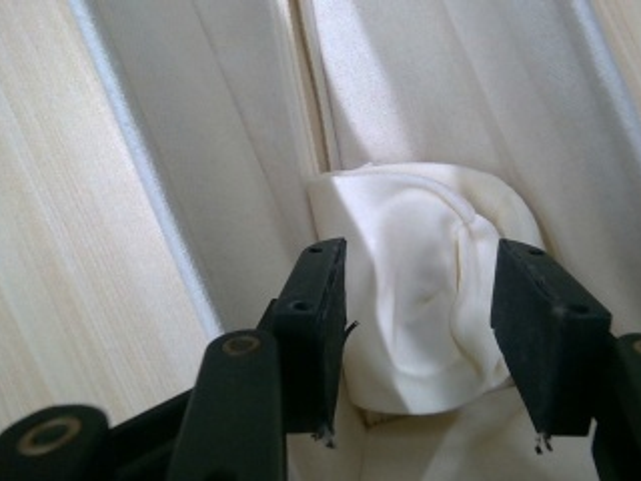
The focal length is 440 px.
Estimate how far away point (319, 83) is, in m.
0.19
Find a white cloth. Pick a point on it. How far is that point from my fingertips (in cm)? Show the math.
Where the fingertips would meet: at (412, 265), depth ~ 11.2 cm
White cloth: at (421, 215), depth ~ 14.6 cm
Forward = object depth - fingertip depth = 14.6 - 11.2 = 3.4 cm
Right of the fingertips ~ 0.6 cm
Down from the fingertips ~ -1.5 cm
Straight-line distance = sqrt(forward**2 + right**2 + down**2) = sqrt(3.4**2 + 0.6**2 + (-1.5)**2) = 3.8 cm
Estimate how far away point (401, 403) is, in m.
0.14
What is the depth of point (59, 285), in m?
0.20
